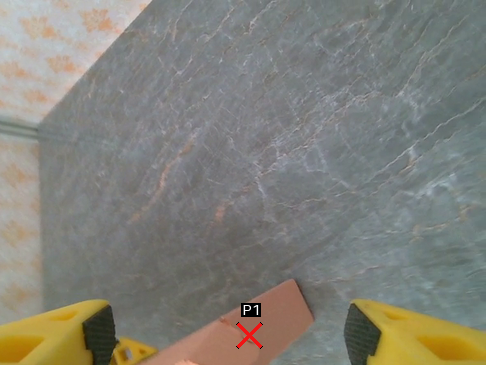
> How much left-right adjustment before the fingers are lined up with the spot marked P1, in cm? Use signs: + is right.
+1.4
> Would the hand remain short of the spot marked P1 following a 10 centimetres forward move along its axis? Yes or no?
No
